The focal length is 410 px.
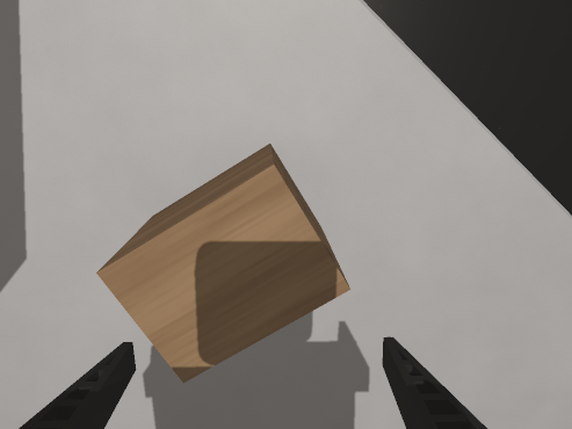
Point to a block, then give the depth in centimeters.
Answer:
(225, 266), 13.9 centimeters

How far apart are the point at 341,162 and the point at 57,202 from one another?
0.143 m

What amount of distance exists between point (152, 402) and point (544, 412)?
0.233m

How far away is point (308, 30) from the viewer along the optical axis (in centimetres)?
18.9

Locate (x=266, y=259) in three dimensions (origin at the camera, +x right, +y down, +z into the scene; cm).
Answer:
(-0.7, 1.5, 13.9)

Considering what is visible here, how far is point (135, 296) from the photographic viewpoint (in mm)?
140

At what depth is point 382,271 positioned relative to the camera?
222mm

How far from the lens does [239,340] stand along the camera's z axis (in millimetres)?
146

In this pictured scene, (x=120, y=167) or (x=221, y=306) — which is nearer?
(x=221, y=306)

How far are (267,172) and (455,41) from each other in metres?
0.978

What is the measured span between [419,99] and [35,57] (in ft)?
0.591

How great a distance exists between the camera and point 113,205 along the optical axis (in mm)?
205

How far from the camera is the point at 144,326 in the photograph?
14.3 centimetres

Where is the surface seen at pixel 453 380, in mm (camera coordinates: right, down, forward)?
(97, 97, 242)

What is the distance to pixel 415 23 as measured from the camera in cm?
92.8

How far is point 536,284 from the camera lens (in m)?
0.229
